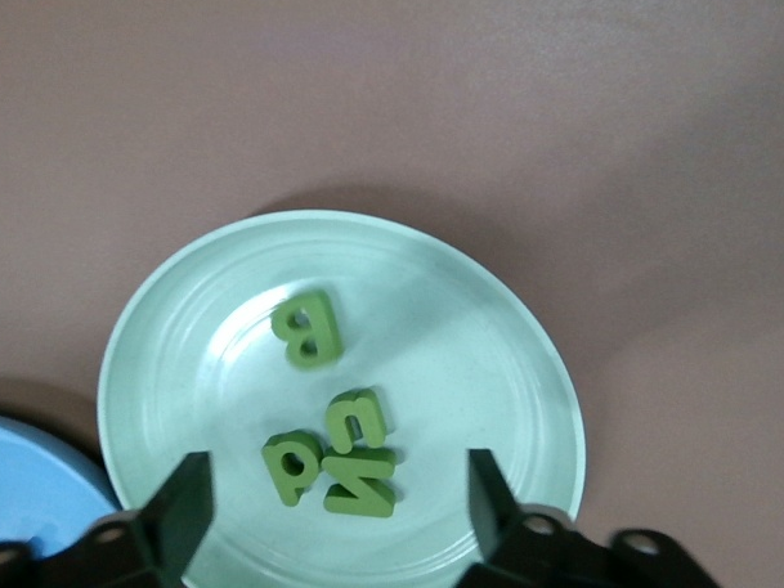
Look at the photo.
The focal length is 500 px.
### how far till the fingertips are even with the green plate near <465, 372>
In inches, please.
Around 1.6 in forward.

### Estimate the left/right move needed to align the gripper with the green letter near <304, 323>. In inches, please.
Roughly 0.7 in left for the green letter near <304, 323>.

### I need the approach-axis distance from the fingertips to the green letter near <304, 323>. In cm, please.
4.9 cm forward.

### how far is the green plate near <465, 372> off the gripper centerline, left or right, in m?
Around 0.048 m right.

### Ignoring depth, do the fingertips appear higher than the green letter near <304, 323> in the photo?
No.

